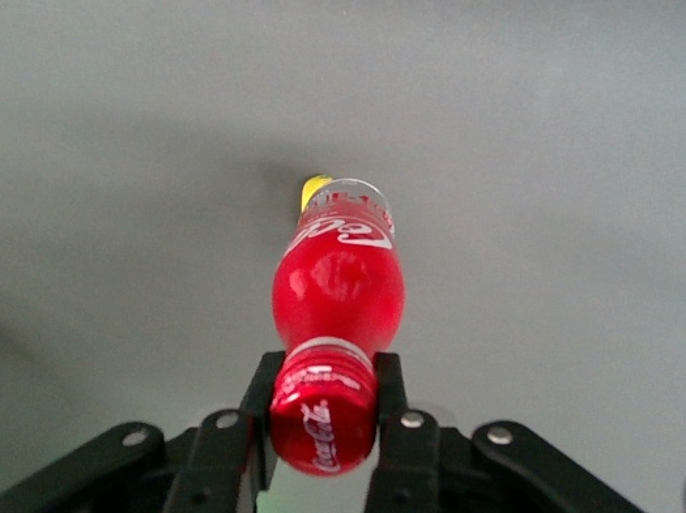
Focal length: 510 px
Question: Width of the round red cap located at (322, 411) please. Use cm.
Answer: 2.4 centimeters.

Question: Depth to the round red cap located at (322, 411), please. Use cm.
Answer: 11.3 centimeters.

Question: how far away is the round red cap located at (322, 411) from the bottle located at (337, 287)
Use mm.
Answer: 49 millimeters.

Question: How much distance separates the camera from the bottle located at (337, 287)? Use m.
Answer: 0.157 meters.

